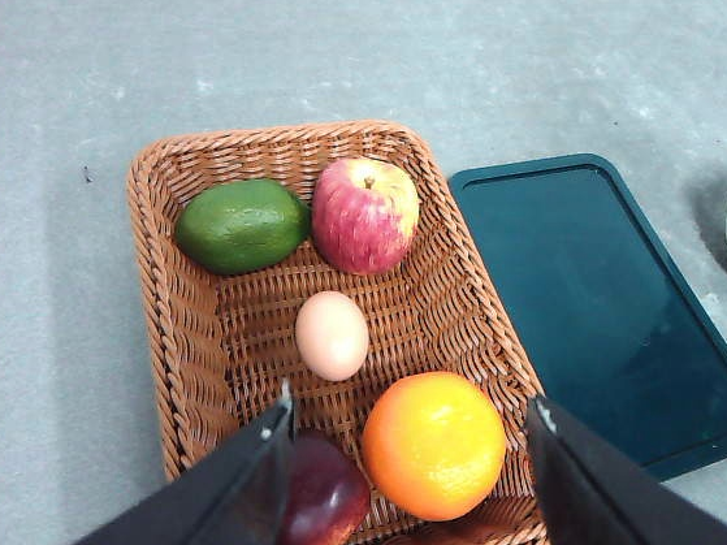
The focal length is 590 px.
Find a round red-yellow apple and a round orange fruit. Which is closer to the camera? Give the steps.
Round red-yellow apple: pixel (364, 216), depth ≈ 36.0 cm
Round orange fruit: pixel (433, 433), depth ≈ 30.2 cm
Compare the depths: 30.2 < 36.0
Closer: round orange fruit
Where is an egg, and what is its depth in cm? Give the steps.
Location: (332, 332)
Edge pixels: (332, 292), (332, 380)
Size in pixels = 380 − 292 = 88 px
Actual size ≈ 5.4 cm
Distance from the camera = focal length × actual size ÷ size in pixels = 590 × 5.4 ÷ 88 = 36.2 cm
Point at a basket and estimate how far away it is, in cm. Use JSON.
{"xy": [223, 346], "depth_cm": 36.6}
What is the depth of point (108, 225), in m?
0.41
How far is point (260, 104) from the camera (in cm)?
49.9
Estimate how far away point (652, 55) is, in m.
0.65
